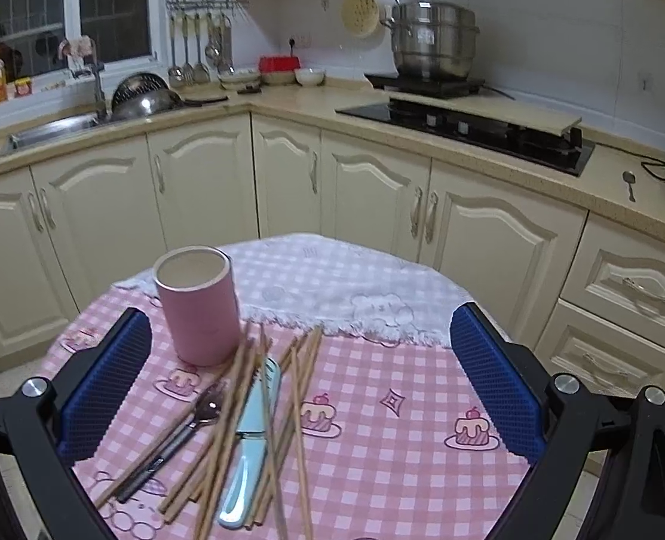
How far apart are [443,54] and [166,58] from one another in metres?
1.348

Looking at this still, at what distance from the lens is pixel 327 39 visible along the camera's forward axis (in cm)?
157.9

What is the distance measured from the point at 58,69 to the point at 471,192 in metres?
1.782

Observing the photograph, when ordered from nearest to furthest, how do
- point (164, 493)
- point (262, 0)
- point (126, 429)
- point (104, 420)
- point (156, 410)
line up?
point (104, 420), point (164, 493), point (126, 429), point (156, 410), point (262, 0)

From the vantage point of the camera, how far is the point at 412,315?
1.516 ft

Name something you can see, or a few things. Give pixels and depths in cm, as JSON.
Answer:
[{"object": "pink cylindrical cup", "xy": [198, 306], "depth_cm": 34.1}, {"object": "pink checked cloth", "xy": [407, 433], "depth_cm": 32.6}, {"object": "dark-handled fork", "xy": [180, 439], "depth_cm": 30.4}, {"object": "light blue knife", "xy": [248, 457], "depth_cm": 29.3}]

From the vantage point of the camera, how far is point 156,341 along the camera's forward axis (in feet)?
1.343

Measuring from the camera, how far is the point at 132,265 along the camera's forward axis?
1265 millimetres

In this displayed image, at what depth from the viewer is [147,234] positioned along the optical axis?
4.102ft

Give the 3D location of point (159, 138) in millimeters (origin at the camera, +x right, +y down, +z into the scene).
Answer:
(-601, -442, 1119)

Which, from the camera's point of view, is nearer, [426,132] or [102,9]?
[426,132]

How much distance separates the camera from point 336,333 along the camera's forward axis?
43.6 centimetres

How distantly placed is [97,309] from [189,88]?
5.015ft

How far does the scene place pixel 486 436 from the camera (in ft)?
1.028

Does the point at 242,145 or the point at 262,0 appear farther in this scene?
the point at 262,0

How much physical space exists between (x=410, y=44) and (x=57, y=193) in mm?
1229

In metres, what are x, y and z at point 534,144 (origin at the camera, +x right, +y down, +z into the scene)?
(0.557, -0.313, 0.852)

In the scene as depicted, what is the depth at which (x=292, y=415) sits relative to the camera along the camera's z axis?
34.2 cm
